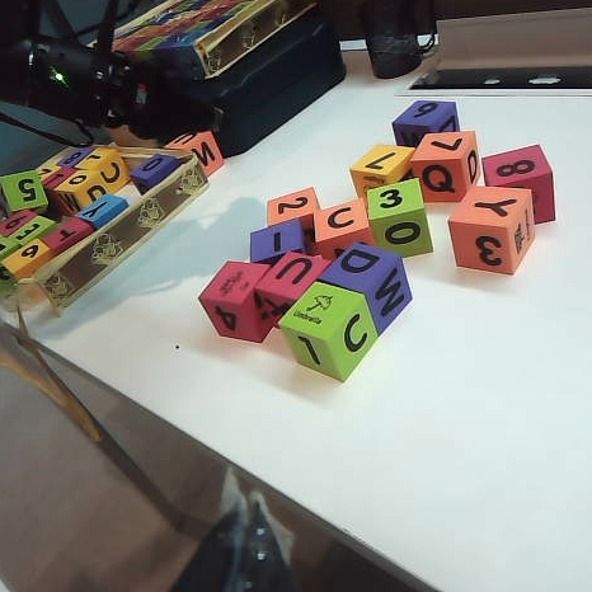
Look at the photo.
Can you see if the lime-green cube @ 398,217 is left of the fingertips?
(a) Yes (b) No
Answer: (b) No
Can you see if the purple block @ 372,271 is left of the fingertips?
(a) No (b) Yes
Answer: (a) No
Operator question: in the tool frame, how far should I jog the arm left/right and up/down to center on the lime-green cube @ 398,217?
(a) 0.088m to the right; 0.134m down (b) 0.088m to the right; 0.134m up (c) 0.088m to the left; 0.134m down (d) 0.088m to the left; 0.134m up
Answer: (a) 0.088m to the right; 0.134m down
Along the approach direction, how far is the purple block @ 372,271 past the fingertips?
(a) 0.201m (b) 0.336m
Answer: (b) 0.336m
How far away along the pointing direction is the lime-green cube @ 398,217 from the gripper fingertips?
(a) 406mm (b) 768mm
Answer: (a) 406mm
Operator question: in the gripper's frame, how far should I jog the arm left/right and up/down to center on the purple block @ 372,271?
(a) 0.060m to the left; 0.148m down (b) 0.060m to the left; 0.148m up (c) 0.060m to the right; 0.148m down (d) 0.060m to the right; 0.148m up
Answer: (c) 0.060m to the right; 0.148m down
